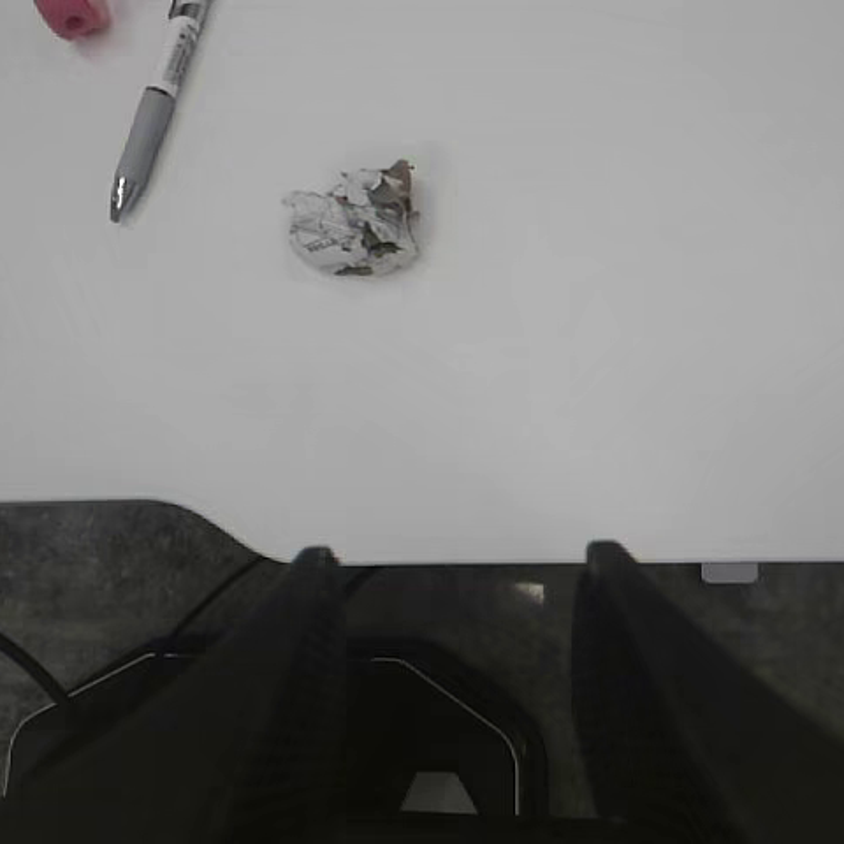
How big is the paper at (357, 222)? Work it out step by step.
Real size: about 4.5 cm
Opposite edges: (291, 231), (413, 215)
Size in the image = sqrt((413 - 291)^2 + (231 - 215)^2) = 123 px
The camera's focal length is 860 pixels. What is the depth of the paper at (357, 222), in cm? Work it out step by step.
Depth = focal length * real size / size in the image = 860 * 4.5 / 123 = 31.5 cm
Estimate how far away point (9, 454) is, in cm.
32.9
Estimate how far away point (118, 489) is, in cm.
32.1
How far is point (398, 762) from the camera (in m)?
0.85
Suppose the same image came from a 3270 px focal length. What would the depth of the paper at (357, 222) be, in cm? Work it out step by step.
Depth = focal length * real size / size in the image = 3270 * 4.5 / 123 = 119.6 cm
